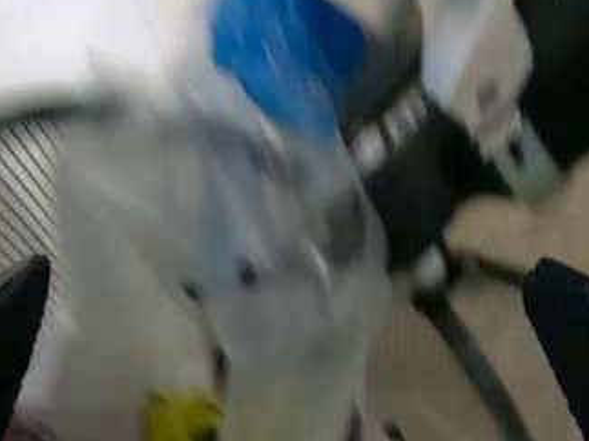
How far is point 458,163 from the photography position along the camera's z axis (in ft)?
0.666

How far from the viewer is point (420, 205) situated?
20.1cm

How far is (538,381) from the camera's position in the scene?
620 millimetres

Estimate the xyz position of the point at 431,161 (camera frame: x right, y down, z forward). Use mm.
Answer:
(45, -14, 201)

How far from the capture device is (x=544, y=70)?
0.189 meters

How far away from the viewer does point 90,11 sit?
605 mm

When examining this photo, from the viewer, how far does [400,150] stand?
0.201m

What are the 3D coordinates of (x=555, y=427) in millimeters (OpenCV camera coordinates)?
(250, 151, 584)

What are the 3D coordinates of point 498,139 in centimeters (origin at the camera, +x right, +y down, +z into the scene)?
(6.5, -1.9, 19.7)

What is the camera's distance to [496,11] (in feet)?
0.601

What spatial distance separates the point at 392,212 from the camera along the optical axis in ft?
0.661

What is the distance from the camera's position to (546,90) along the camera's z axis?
7.50 inches
